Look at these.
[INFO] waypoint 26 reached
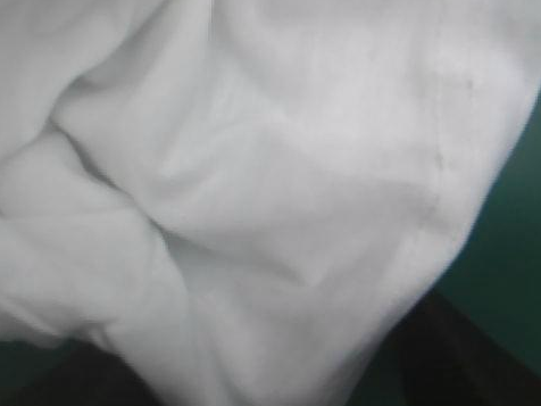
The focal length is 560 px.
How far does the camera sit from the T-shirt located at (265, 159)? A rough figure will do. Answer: About 0.09 m
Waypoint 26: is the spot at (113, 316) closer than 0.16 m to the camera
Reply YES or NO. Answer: YES
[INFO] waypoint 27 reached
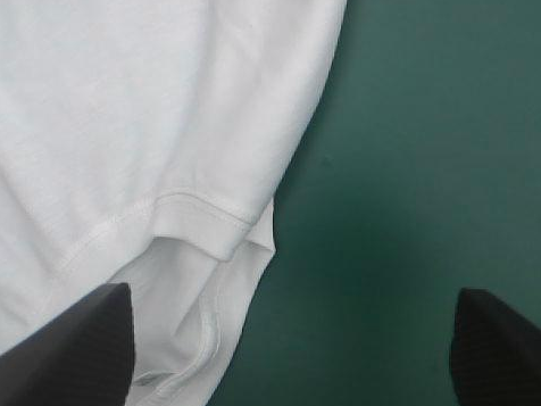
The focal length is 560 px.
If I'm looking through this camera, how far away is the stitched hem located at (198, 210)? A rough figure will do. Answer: About 0.27 m
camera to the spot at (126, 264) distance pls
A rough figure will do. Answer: About 0.27 m
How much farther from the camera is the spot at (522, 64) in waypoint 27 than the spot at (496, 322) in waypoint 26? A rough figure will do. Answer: 0.13 m
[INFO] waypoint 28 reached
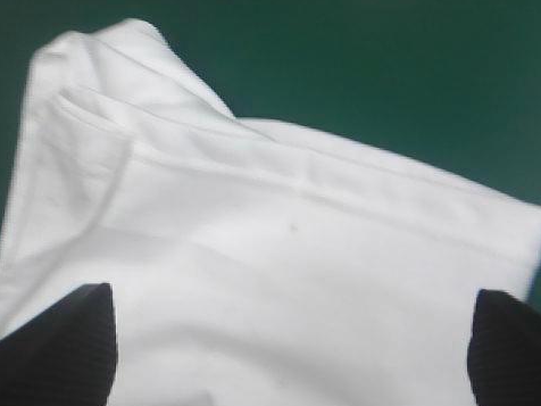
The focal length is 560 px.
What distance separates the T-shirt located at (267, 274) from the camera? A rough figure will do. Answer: About 0.27 m
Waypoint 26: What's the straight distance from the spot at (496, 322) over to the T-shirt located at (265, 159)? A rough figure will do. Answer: About 0.07 m
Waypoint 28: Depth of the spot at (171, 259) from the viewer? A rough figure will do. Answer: About 0.28 m
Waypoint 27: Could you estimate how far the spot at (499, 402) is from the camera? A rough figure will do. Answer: About 0.10 m
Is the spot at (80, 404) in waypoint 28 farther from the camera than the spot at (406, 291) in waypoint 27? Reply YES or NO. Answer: NO
